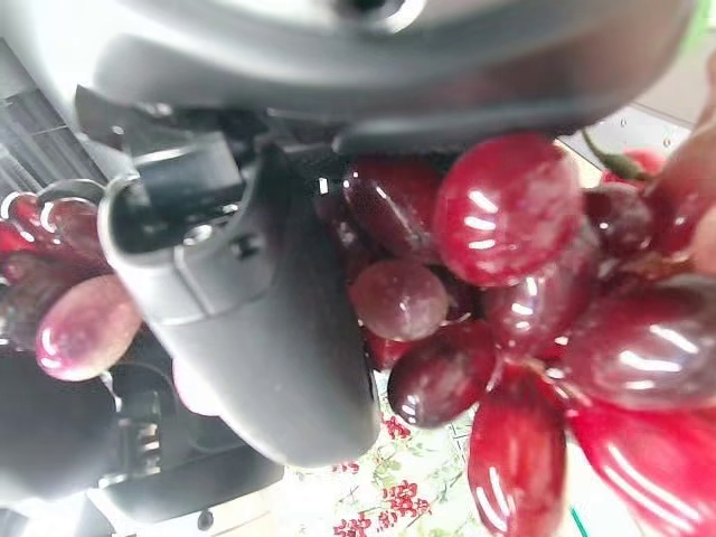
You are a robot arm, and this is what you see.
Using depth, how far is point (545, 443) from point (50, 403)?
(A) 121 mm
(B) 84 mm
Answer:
A
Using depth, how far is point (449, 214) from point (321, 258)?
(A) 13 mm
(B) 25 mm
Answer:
B
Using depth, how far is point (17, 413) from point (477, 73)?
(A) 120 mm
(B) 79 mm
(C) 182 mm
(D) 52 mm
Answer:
A
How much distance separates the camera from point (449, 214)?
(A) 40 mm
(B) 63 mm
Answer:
B
